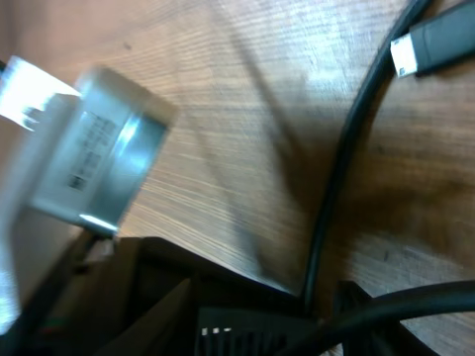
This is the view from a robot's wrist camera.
How do I reposition the tool tip sideways and up or down so it's aimed at the blurred silver-grey block at (x=95, y=148), in cm? Roughly is fine.
Left by 5 cm and up by 4 cm
fingertips to the blurred silver-grey block at (x=95, y=148), forward component along the gripper's axis only, in cm? Roughly is fine.
1 cm
lateral/vertical alignment correction for the black plug at (x=452, y=40)
Give it in cm. Roughly is fine.
Right by 5 cm and up by 7 cm
Would moving the gripper 6 cm in its pointing direction leave it still before the black plug at (x=452, y=40)?
No
